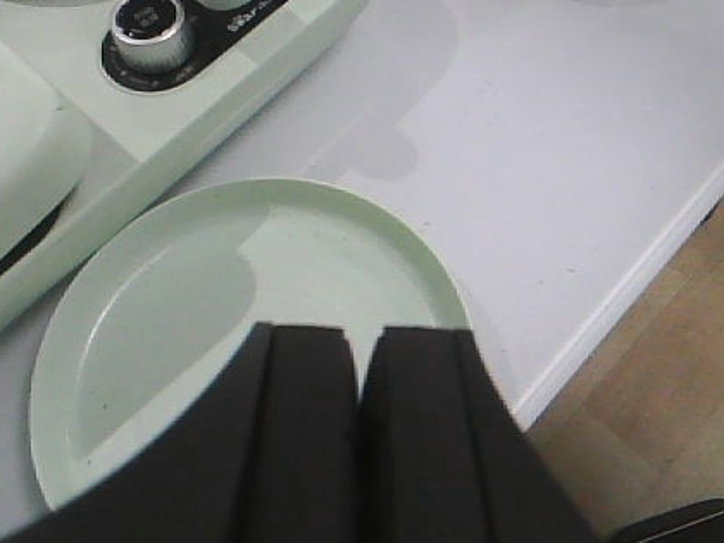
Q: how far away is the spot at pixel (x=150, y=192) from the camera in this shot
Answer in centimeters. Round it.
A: 37 centimeters
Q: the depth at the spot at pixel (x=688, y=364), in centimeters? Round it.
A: 122 centimeters
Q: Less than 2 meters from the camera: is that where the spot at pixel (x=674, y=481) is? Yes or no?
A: yes
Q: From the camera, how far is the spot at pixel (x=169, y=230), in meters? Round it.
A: 0.39 meters
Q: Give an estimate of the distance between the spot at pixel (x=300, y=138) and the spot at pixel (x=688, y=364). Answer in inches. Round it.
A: 38 inches
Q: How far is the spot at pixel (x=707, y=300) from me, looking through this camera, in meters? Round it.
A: 1.26 meters
